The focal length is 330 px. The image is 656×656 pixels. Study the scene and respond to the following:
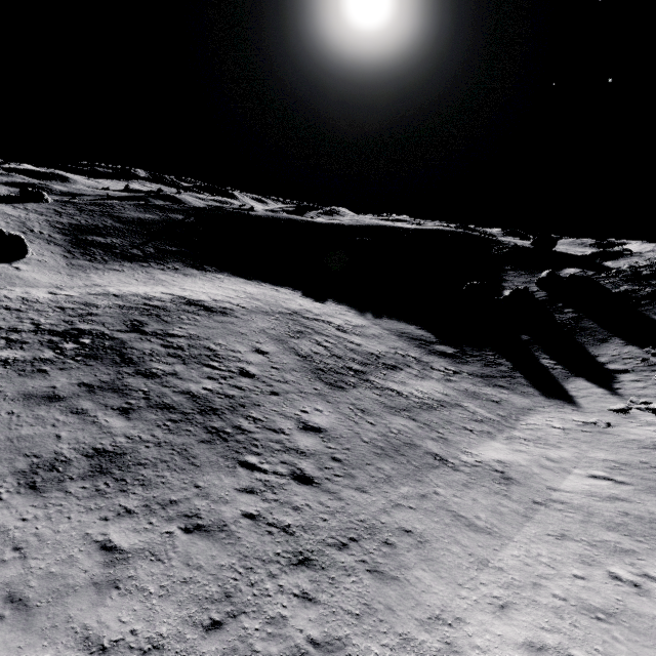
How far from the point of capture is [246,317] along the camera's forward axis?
27.1m

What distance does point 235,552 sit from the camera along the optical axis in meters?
9.74

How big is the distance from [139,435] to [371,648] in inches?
434

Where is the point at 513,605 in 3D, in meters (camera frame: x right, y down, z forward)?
(5.23, 7.84, 9.27)

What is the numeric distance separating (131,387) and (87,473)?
17.6 feet

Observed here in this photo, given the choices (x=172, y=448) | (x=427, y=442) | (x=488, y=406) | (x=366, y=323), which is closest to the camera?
(x=172, y=448)

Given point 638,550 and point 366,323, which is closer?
point 638,550

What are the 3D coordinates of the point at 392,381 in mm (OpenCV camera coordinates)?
(4224, 3548, 21625)

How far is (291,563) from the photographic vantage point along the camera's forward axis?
9.72m

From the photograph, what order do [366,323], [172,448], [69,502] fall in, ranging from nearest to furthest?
[69,502], [172,448], [366,323]

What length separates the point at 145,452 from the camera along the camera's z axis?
12.8 meters

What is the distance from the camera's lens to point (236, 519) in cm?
1077

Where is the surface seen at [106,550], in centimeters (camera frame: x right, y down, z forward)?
(-622, 624, 919)

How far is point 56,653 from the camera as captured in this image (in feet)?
23.1

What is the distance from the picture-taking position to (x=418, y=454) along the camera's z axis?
50.6 feet

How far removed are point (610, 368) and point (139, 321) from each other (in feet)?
111

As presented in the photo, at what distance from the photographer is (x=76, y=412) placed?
14.2 meters

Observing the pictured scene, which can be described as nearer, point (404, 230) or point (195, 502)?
point (195, 502)

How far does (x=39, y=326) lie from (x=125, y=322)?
458 centimetres

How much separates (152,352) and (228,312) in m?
8.57

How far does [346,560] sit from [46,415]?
43.7 feet

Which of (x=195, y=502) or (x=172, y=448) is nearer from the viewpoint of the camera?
(x=195, y=502)

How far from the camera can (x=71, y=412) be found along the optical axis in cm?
1412
